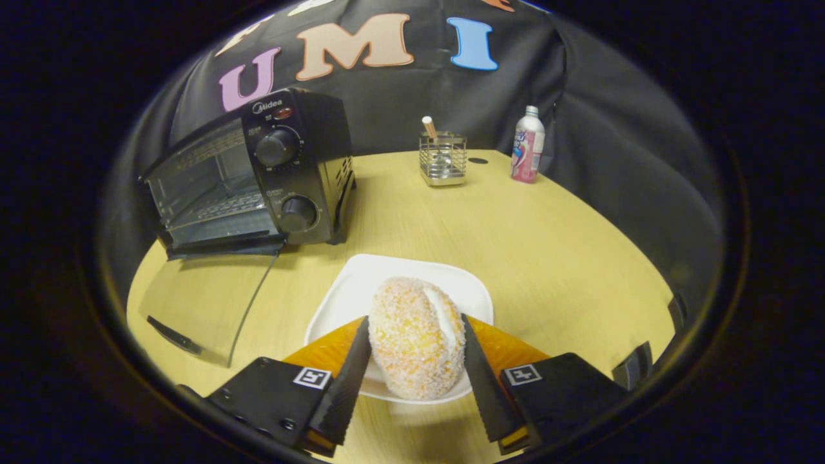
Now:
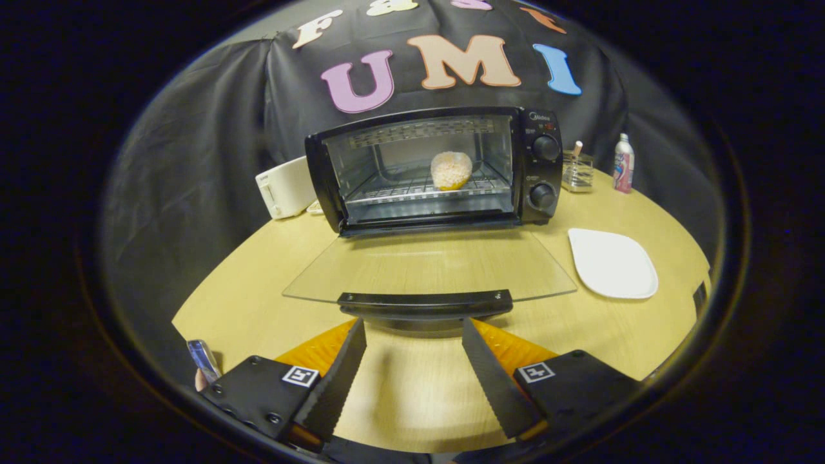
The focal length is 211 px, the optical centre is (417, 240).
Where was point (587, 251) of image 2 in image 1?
[353, 293]
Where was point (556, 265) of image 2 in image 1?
[297, 310]
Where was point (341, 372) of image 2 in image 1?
on the gripper
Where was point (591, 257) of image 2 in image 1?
[353, 304]
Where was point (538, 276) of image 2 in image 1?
[269, 322]
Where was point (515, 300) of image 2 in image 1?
[240, 344]
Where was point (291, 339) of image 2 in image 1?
out of view
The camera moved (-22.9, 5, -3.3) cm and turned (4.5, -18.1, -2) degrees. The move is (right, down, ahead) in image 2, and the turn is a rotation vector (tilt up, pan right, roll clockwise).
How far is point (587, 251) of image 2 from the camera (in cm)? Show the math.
Same point in image 1: (353, 293)
Lens distortion: too large to triangulate
Depth ≈ 21.5 cm
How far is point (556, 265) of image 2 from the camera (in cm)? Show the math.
Same point in image 1: (297, 310)
Lens distortion: too large to triangulate
Depth ≈ 21.8 cm
